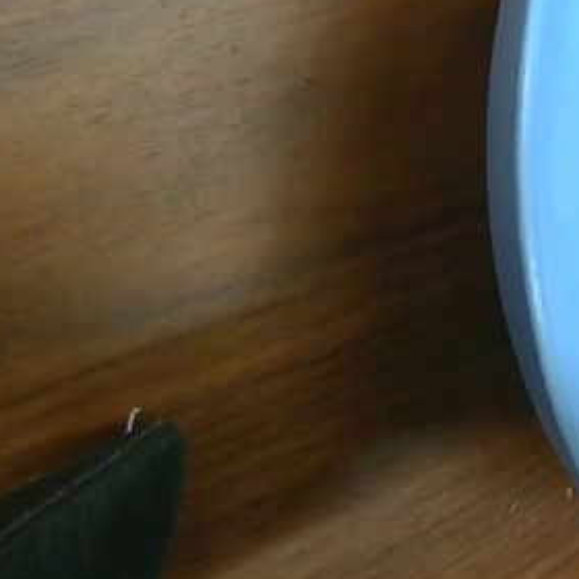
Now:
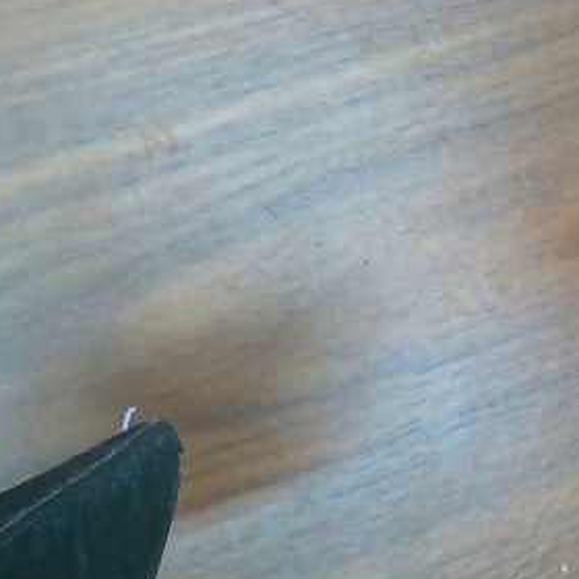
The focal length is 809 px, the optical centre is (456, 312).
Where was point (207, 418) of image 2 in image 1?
[74, 324]
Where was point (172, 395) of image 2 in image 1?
[12, 292]
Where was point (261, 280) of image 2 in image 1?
[146, 107]
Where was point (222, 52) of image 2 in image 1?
out of view
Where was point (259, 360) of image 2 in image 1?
[150, 234]
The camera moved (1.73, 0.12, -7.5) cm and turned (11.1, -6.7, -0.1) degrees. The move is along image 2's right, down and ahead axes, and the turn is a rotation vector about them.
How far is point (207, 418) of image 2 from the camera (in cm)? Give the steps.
Match in image 1: (74, 324)
Lens distortion: small
Without the rotation = (74, 324) rotated by (-11.1, 6.7, 0.1) degrees = (177, 478)
Parallax in y = 478 - 418 = 60 px
Pixels from centre = 478 - 312 = 166 px
Depth = (focal length * move down - pixels from centre * move ahead) / parallax = (809 * 0.12 - 166 * (-7.5)) / 60 = (97.08 - (-1245)) / 60 = 1342.08 / 60 = 22.4 cm
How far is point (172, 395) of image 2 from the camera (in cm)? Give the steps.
Match in image 1: (12, 292)
Lens distortion: small
Without the rotation = (12, 292) rotated by (-11.1, 6.7, 0.1) degrees = (123, 446)
Parallax in y = 446 - 395 = 51 px
Pixels from centre = 446 - 312 = 134 px
Depth = (focal length * move down - pixels from centre * move ahead) / parallax = (809 * 0.12 - 134 * (-7.5)) / 51 = (97.08 - (-1005)) / 51 = 1102.08 / 51 = 21.6 cm
